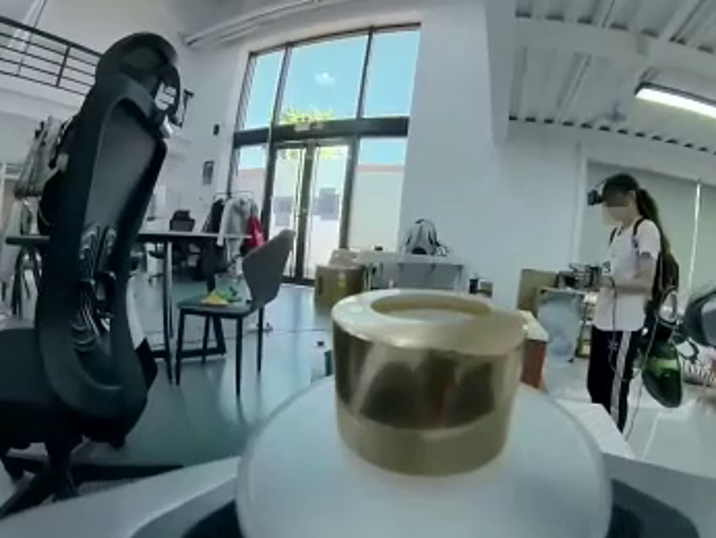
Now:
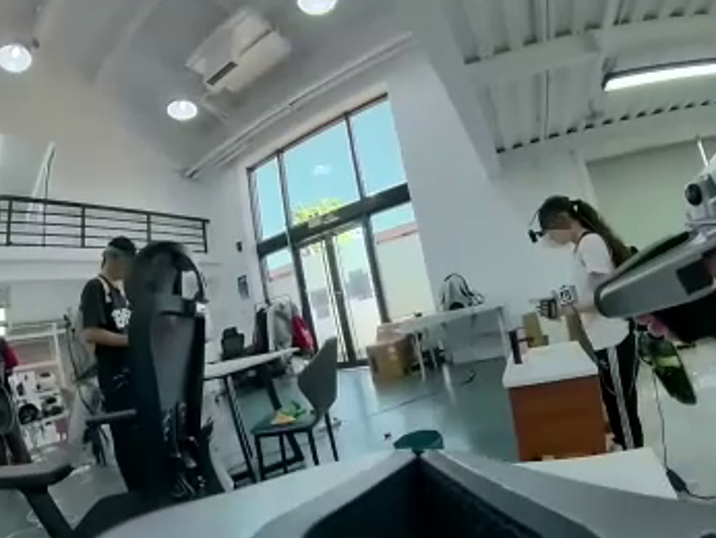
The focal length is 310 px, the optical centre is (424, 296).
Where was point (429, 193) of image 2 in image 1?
[428, 135]
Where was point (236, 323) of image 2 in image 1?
[190, 207]
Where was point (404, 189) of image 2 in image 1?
[404, 123]
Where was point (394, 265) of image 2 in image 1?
[367, 196]
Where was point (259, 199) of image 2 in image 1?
[252, 87]
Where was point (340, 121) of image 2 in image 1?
[363, 34]
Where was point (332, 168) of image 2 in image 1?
[337, 80]
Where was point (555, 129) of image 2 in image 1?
[572, 117]
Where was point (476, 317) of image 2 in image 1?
[435, 268]
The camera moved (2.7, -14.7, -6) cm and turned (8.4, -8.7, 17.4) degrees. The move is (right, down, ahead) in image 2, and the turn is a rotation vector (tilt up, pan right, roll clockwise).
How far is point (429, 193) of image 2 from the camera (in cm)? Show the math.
In image 1: (428, 135)
Lens distortion: too large to triangulate
Estimated depth ≈ 412.4 cm
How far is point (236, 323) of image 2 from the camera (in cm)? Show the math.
In image 1: (190, 207)
Lens distortion: too large to triangulate
Estimated depth ≈ 535.7 cm
